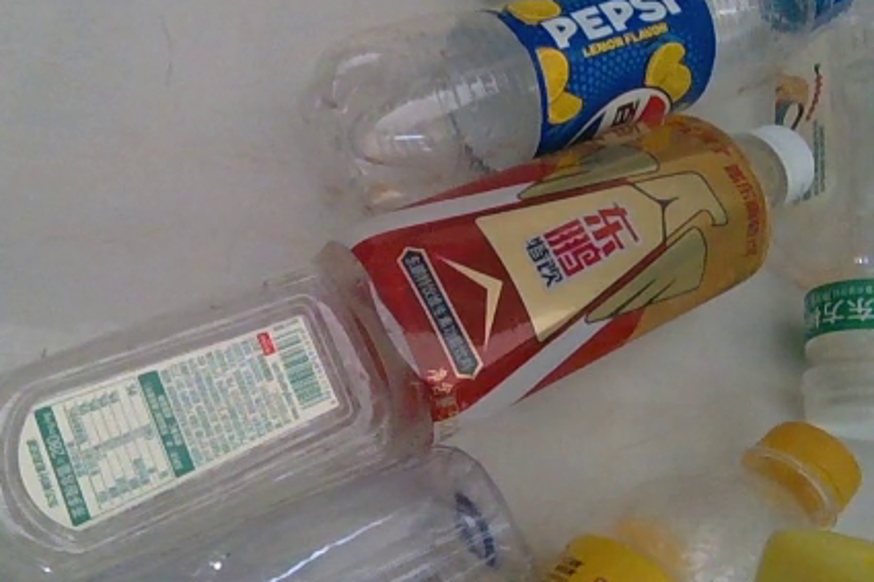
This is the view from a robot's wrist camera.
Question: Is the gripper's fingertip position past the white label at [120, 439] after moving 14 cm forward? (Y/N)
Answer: Y

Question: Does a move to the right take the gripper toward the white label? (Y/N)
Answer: N

